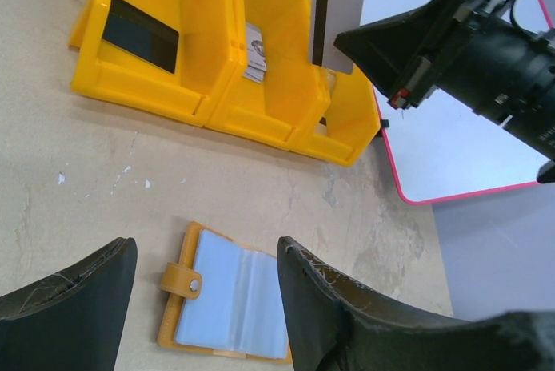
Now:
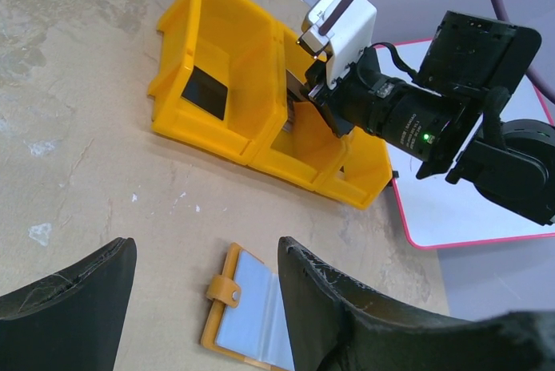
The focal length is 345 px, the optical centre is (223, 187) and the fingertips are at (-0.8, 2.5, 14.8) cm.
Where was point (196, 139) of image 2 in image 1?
[133, 99]
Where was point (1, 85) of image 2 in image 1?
out of view
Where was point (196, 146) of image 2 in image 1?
[136, 107]
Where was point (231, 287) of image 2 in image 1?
[189, 276]
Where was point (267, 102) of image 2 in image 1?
[221, 46]
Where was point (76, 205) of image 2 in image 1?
out of view
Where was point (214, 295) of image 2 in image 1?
[168, 287]
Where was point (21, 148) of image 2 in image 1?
out of view
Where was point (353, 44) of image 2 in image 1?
out of view
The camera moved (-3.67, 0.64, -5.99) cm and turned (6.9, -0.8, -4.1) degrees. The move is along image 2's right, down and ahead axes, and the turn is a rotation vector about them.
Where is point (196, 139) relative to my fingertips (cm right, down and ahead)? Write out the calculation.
In image 1: (133, 99)
Lens distortion: small
With the camera's turn undone = (133, 99) rotated by (-6.9, 0.8, 4.1) degrees = (145, 137)
Shift in x = 145 − 196 = -51 px
Pixels from centre = 145 − 223 = -78 px
Depth = (focal length × move right − pixels from centre × move ahead) ÷ shift = (345 × (-3.67) − (-78) × (-5.99)) ÷ (-51) = (-1266.15 − 467.22) ÷ (-51) = -1733.37 ÷ (-51) = 34.0 cm
Right of the camera = (x − centre x) × depth ÷ focal length = (196 − 223) × 34.0 ÷ 345 = -2.7 cm
Down from the camera = (y − centre y) × depth ÷ focal length = (139 − 187) × 34.0 ÷ 345 = -4.7 cm
From the fingertips = (right, down, depth) − fingertips = (-2.7, -4.7, 34.0) − (-0.8, 2.5, 14.8) = (-1.9, -7.2, 19.2) cm
Is that point where the fingertips would close? no
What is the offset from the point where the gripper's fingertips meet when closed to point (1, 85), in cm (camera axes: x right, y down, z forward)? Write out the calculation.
In image 1: out of view, so can't triangulate
Depth ≈ 27.1 cm
Right of the camera ≈ -17.7 cm
Down from the camera ≈ -8.1 cm
From the fingertips = (right, down, depth) − fingertips = (-17.7, -8.1, 27.1) − (-0.8, 2.5, 14.8) = (-16.9, -10.6, 12.3) cm
Is that point where the fingertips would close? no
